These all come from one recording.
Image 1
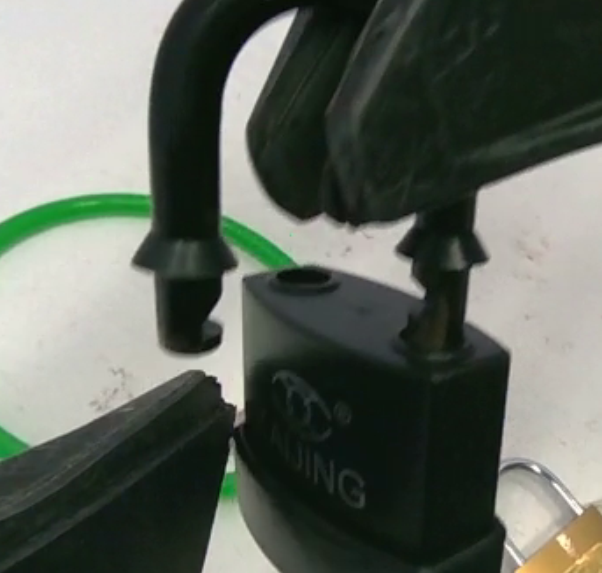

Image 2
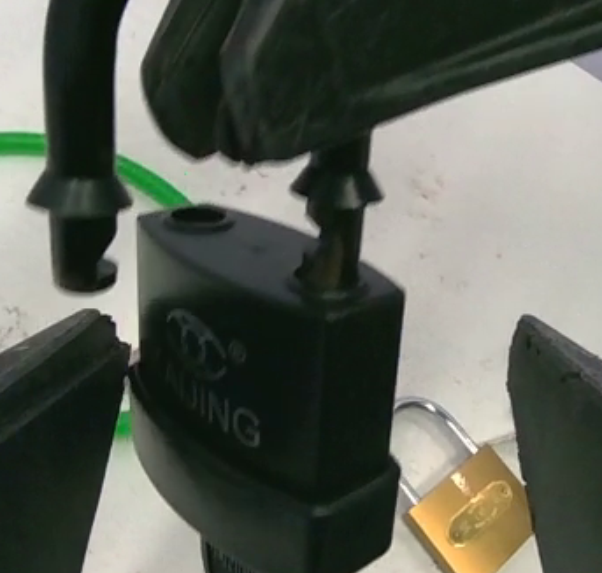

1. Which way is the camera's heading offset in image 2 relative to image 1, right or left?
right
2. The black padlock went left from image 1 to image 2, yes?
yes
